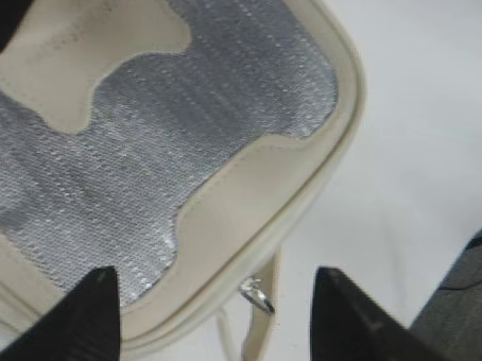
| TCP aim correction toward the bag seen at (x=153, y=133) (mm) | left by 22 / up by 17 |
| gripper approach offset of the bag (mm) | 81 |
